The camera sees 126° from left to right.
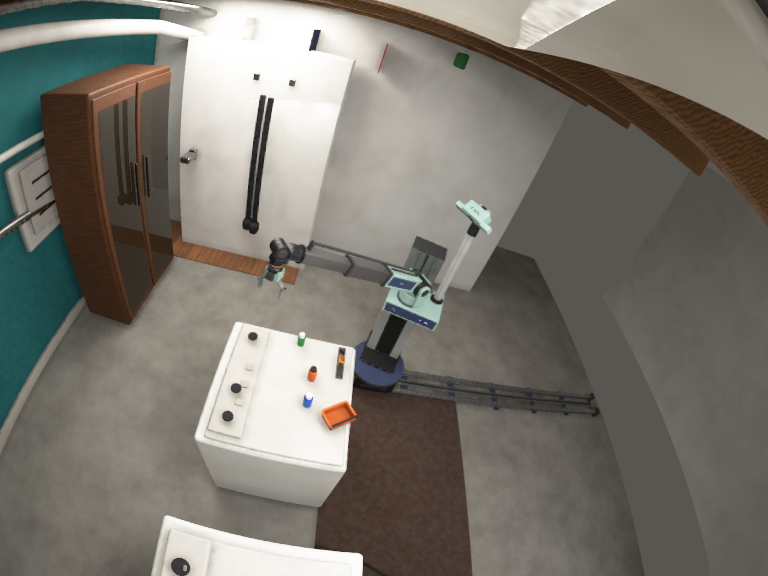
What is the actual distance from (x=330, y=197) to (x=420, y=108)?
4.058 ft

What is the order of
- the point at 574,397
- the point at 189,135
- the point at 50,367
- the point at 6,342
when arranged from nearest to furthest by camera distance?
the point at 6,342, the point at 50,367, the point at 189,135, the point at 574,397

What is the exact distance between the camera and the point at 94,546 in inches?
45.68

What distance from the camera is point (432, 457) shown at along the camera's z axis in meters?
2.41

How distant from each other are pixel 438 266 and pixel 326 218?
1764mm

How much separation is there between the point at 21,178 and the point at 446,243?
3.81 metres

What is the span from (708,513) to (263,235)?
6031 mm

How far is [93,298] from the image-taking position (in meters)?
2.19

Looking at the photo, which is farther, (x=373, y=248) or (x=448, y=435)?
(x=373, y=248)

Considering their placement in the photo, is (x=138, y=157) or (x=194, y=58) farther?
(x=194, y=58)

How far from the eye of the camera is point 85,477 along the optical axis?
1.44 m

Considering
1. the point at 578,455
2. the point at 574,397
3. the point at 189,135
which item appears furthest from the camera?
the point at 574,397

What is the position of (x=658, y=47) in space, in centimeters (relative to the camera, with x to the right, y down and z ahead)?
(24.1, -21.2, 18.6)

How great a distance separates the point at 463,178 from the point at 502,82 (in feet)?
3.32

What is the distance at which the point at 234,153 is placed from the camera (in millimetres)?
2700

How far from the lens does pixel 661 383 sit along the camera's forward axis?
12.000 feet

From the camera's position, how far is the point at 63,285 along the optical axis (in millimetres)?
1996

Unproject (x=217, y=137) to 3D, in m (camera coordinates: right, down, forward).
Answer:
(-1.439, -1.301, 2.591)

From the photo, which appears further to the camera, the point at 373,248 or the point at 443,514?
the point at 373,248

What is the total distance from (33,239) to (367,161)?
9.417ft

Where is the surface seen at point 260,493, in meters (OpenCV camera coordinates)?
(-0.753, 1.253, 1.783)

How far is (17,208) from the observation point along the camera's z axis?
1.26 metres

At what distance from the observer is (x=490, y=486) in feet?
7.70
